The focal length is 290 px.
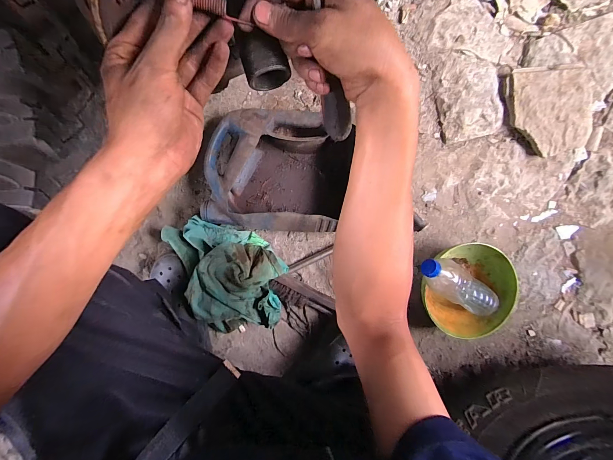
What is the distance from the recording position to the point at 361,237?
0.288 meters

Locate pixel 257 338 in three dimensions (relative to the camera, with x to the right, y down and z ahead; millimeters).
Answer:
(-111, 247, 661)

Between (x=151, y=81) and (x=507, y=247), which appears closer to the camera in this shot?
(x=151, y=81)

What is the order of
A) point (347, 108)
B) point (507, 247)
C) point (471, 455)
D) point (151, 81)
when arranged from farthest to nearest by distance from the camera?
point (507, 247), point (347, 108), point (471, 455), point (151, 81)

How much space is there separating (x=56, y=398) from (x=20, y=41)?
0.482m

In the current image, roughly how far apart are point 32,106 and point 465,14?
2.667 ft

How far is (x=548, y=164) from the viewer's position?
2.127 ft

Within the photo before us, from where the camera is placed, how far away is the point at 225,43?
0.756 ft

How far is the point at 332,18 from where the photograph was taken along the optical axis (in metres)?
0.200

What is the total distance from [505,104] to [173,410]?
80.6cm

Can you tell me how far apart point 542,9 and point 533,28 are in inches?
1.54

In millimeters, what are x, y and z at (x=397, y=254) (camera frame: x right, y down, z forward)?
(89, 24, 288)

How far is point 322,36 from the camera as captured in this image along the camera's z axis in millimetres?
204

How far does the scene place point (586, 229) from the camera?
0.643m

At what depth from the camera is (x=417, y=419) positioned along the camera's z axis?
0.233 meters

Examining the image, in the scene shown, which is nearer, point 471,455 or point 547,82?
point 471,455

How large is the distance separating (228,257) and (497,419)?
1.709ft

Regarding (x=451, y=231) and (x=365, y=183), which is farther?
(x=451, y=231)

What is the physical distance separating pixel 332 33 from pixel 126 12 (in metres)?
0.157

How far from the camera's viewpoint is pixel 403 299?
0.996 feet

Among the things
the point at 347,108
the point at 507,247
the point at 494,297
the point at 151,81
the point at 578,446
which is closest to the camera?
the point at 151,81

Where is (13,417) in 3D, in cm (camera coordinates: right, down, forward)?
(-27.8, 17.8, 27.7)

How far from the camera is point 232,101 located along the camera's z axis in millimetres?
634
